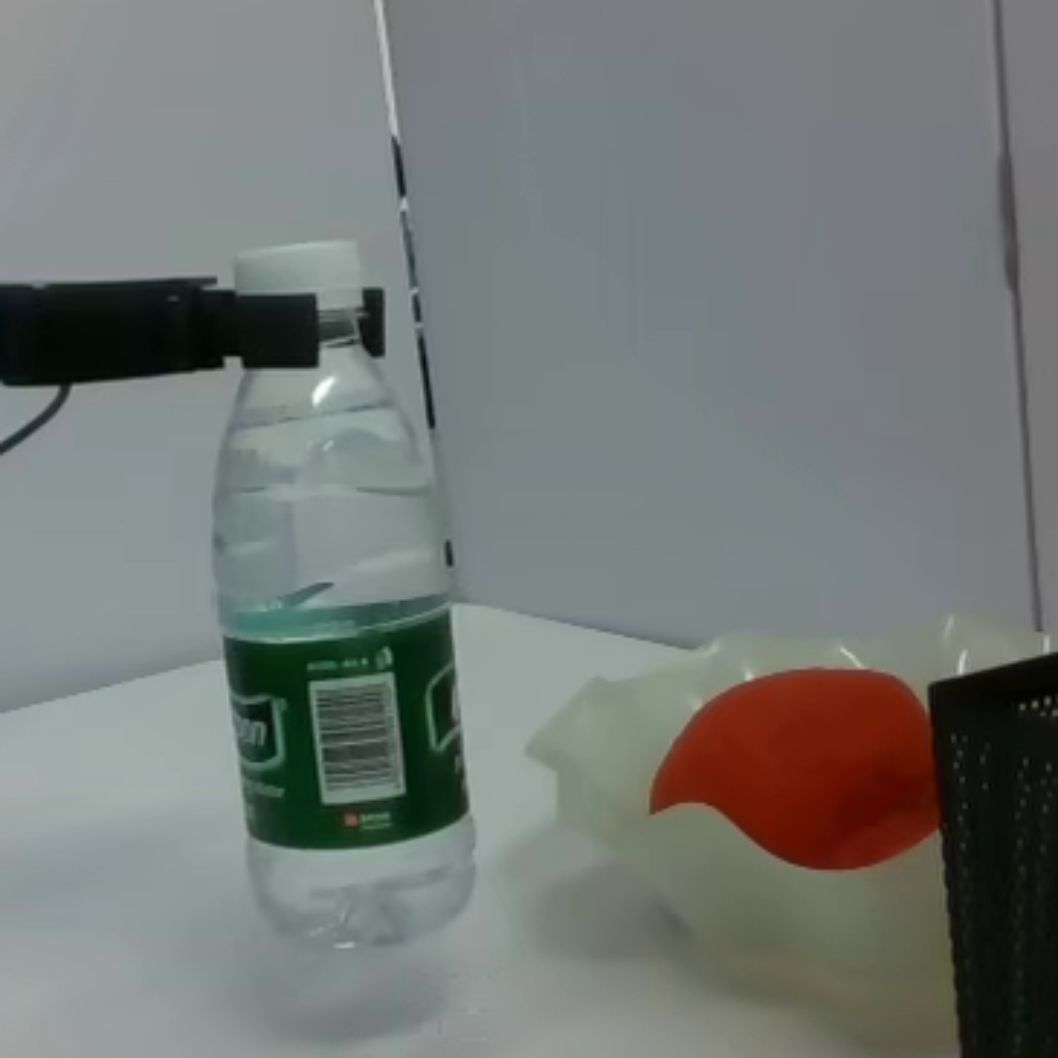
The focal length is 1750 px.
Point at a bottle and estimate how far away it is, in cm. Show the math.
Position in the image: (328, 549)
Opposite edges: (299, 248), (368, 943)
Size in pixels = √((368 - 299)² + (943 - 248)²) = 698 px
Real size ≈ 17.8 cm
Distance = focal length · real size / size in pixels = 1750 · 17.8 / 698 = 44.6 cm
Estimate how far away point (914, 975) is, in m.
0.446
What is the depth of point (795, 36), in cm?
71.0
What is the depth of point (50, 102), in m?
0.898
